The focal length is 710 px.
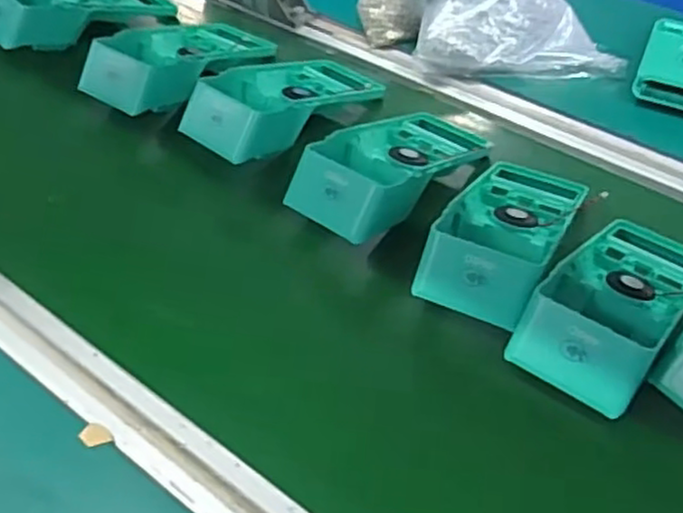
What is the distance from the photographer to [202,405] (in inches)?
16.88

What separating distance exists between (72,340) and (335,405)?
176 mm

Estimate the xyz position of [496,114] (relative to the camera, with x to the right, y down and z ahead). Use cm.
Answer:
(14.9, -13.6, 67.9)

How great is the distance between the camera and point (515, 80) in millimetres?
709

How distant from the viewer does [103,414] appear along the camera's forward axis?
422 mm

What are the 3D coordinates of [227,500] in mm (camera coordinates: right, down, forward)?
(-61, 132, 381)

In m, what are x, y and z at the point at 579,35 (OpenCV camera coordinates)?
(0.252, -0.232, 0.744)

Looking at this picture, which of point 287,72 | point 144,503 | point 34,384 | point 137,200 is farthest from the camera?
point 287,72

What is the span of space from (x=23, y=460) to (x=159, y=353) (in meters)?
0.100

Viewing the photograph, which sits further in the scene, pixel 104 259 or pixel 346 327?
pixel 104 259

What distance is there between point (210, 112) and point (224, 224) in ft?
0.312

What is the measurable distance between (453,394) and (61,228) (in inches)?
13.15

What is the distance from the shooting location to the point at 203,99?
0.596 meters

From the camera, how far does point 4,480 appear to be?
0.389 metres

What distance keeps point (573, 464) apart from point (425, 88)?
0.419 metres

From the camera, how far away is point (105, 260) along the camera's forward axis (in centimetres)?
53.8

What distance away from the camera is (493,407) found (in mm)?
424

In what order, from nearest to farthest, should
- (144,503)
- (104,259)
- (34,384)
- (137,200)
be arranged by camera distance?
(144,503), (34,384), (104,259), (137,200)

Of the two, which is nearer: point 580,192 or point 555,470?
point 555,470

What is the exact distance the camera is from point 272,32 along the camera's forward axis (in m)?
0.785

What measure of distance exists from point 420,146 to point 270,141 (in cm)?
12.5

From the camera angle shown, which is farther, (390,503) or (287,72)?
(287,72)

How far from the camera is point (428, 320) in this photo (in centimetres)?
48.0
